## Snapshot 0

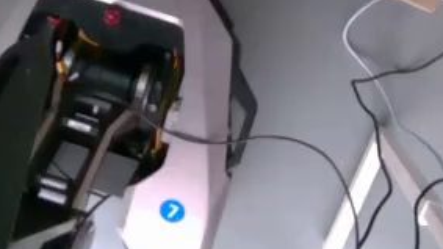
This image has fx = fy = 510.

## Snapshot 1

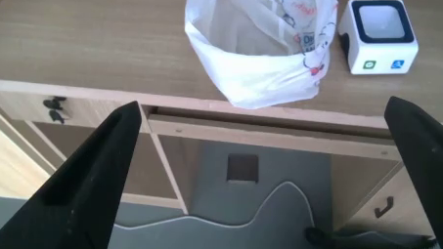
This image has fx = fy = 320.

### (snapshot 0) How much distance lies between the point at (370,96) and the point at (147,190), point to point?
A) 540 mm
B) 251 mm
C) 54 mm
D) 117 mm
A

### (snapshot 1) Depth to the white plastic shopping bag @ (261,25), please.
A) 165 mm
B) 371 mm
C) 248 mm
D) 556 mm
D

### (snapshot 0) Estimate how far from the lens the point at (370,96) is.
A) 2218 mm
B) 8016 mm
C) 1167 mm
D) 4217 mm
C

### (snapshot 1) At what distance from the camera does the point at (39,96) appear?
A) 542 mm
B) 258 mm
A

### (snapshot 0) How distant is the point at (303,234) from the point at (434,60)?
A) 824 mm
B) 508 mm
B

